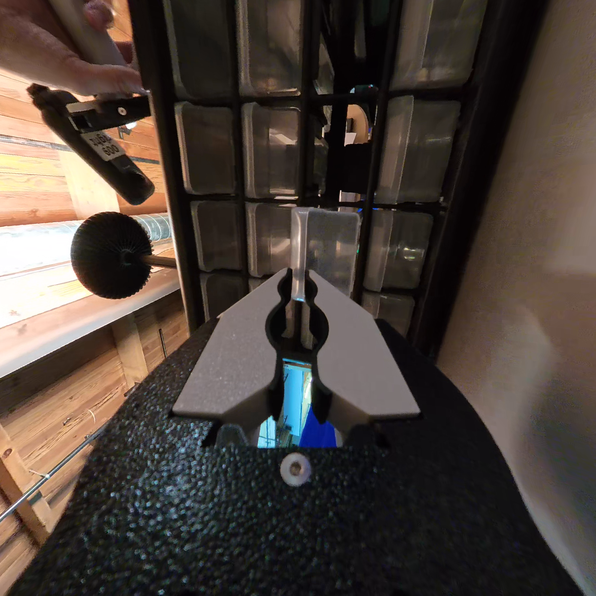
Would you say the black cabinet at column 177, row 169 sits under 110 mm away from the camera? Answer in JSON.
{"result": false}
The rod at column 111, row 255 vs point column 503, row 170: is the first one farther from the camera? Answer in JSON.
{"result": true}
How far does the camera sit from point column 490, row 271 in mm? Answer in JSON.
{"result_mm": 125}
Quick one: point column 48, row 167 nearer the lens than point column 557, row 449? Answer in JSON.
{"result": false}
